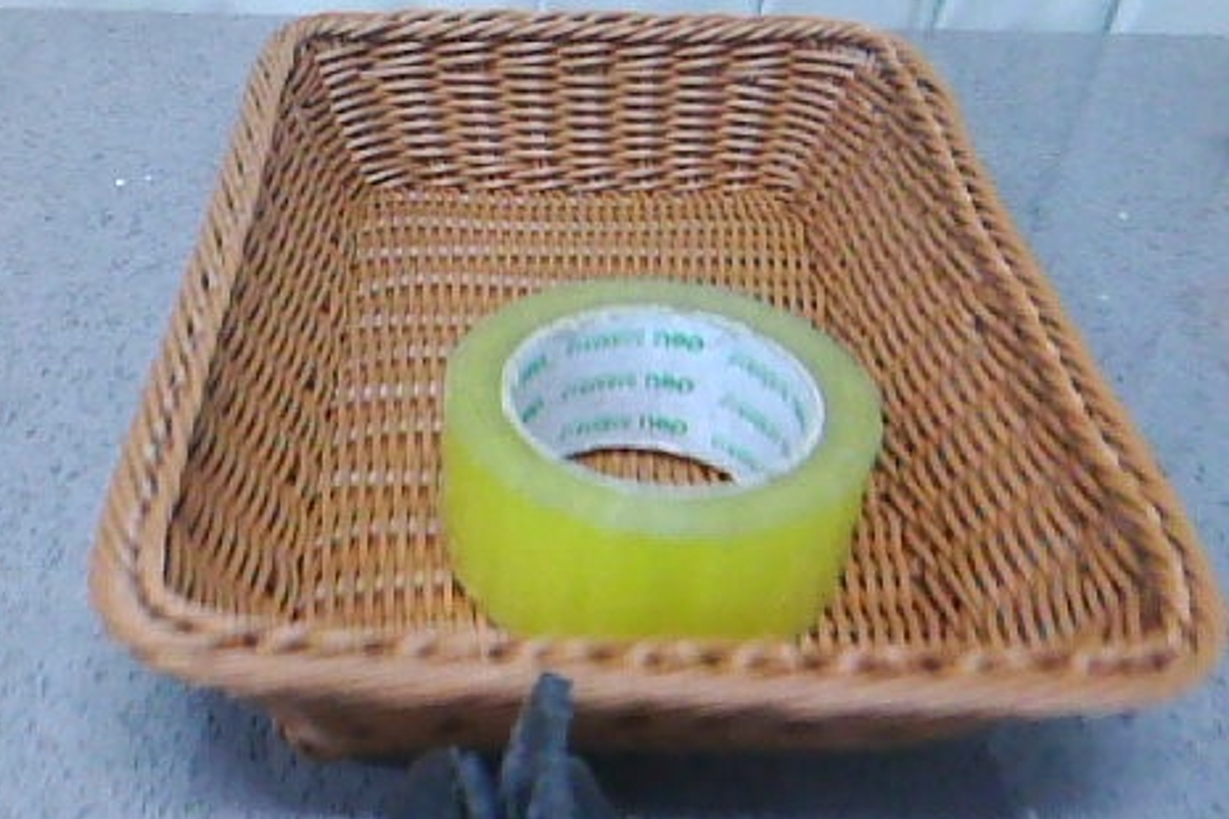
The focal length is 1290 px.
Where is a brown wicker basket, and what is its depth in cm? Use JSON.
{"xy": [432, 165], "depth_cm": 51.0}
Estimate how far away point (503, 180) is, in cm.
51.3
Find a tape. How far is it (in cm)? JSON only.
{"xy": [712, 376], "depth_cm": 36.2}
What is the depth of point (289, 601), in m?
0.34
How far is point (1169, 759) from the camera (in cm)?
32.6
